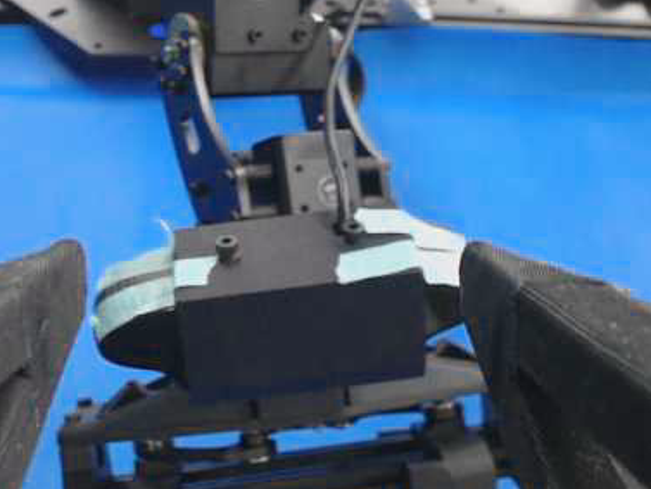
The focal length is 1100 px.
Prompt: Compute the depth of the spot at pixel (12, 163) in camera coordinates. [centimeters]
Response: 54.5 centimeters, roughly.

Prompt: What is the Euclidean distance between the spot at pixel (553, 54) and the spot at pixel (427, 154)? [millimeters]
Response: Approximately 109 millimeters.

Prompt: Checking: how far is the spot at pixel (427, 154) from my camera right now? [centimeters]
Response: It's roughly 58.7 centimeters from the lens.

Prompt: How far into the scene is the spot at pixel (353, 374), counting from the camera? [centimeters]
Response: Depth: 24.4 centimeters.

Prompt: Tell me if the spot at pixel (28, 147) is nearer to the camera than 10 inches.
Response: no

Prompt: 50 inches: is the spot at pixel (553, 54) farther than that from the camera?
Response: no

